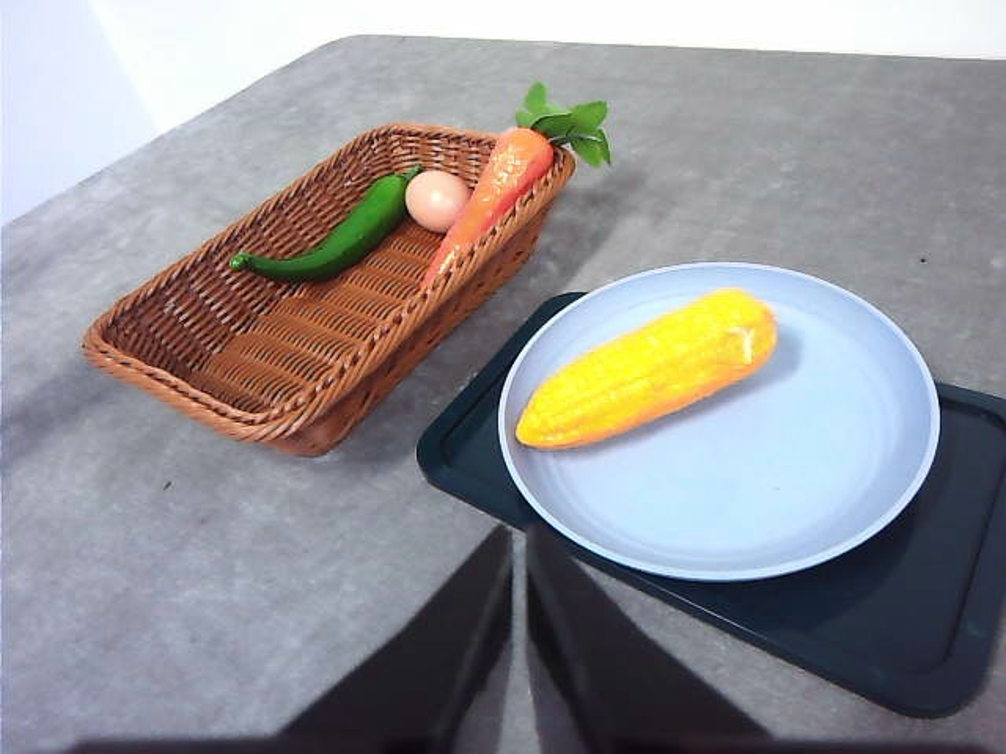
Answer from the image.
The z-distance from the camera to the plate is 32.8 cm.
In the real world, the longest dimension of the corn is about 13.5 cm.
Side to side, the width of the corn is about 4.4 cm.
